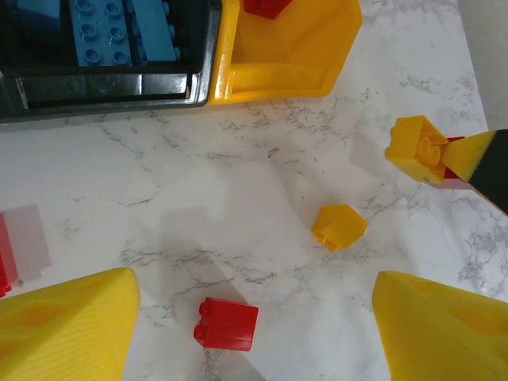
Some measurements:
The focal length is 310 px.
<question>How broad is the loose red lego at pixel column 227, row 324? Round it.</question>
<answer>Around 4 cm across.</answer>
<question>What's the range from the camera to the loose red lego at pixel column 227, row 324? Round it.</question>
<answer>It's 22 cm away.</answer>
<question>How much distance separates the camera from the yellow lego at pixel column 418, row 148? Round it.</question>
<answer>Around 21 cm.</answer>
